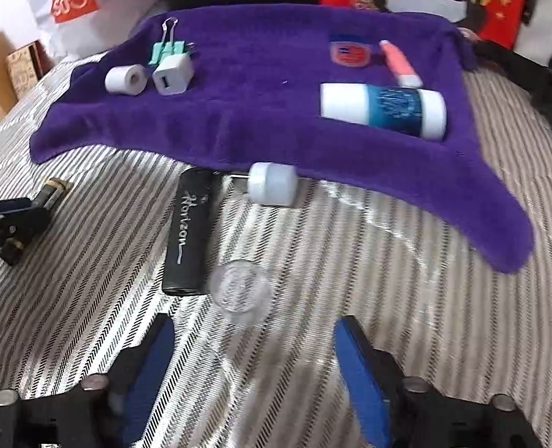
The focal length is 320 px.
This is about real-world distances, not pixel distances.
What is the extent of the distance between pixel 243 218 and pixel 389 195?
3.29 inches

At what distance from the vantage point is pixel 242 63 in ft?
0.896

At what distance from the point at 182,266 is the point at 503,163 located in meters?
0.223

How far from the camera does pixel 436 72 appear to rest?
22.6 centimetres

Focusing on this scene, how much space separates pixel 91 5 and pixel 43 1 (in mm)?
114

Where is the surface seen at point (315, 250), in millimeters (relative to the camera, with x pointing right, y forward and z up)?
(20, 162, -13)

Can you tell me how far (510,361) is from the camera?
0.114m

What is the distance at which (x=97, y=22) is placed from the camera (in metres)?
0.322

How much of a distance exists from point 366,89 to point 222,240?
121 millimetres

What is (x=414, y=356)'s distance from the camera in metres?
0.126

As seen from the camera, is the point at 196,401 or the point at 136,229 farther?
the point at 136,229

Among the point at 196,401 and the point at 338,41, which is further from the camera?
the point at 338,41

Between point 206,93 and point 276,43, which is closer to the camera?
point 206,93

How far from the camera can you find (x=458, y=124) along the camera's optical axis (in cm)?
16.0

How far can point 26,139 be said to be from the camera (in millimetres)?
280

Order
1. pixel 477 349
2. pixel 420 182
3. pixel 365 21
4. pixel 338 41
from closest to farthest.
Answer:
pixel 477 349 < pixel 420 182 < pixel 338 41 < pixel 365 21

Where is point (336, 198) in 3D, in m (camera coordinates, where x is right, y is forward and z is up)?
(0.034, 0.179, 0.015)

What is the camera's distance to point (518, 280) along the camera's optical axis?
137mm

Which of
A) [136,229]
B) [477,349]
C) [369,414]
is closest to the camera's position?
[369,414]

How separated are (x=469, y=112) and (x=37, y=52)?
2.920 feet

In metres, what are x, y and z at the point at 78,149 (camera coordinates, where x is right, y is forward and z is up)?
(-0.174, 0.241, 0.069)

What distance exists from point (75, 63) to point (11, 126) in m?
0.145

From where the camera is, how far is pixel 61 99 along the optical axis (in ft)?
0.765
